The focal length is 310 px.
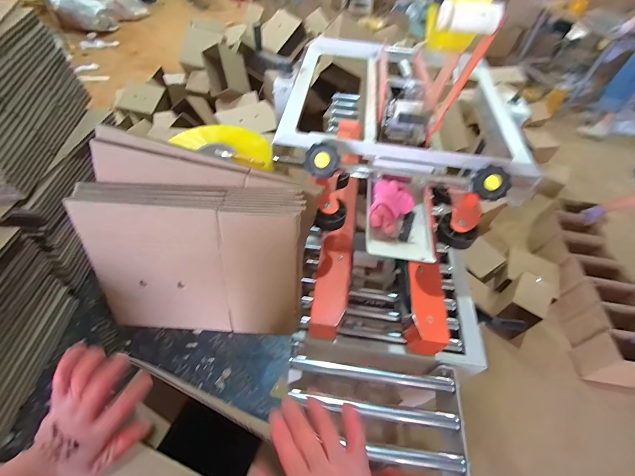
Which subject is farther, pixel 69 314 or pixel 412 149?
pixel 69 314

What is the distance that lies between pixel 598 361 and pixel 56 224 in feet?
9.017

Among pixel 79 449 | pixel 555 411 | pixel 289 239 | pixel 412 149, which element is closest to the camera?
pixel 79 449

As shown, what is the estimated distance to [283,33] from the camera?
2.272 m

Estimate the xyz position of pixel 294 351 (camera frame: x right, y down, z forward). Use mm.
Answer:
(-57, 275, 746)

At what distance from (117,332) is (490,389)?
2577 mm

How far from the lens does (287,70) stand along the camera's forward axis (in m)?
0.841

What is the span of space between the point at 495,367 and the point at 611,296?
91.8cm

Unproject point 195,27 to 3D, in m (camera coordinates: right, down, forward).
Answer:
(-0.907, -1.565, 2.280)

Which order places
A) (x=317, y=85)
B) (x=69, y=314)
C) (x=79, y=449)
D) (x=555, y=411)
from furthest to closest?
(x=555, y=411) → (x=317, y=85) → (x=69, y=314) → (x=79, y=449)

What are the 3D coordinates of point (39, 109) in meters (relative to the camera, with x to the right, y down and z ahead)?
(-0.650, -0.300, 0.718)

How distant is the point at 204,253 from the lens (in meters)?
0.595

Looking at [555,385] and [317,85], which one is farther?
[555,385]

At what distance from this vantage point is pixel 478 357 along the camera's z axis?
2.465ft

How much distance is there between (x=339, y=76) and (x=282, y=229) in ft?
5.034

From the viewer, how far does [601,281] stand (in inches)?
76.18

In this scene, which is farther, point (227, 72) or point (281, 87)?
point (227, 72)

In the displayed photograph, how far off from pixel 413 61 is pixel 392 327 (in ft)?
2.434

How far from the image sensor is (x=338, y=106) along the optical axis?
1.465 m

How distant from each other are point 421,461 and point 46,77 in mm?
1234

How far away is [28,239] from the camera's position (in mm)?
646

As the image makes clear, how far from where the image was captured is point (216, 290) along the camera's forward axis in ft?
2.127

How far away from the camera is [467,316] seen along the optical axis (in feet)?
2.640
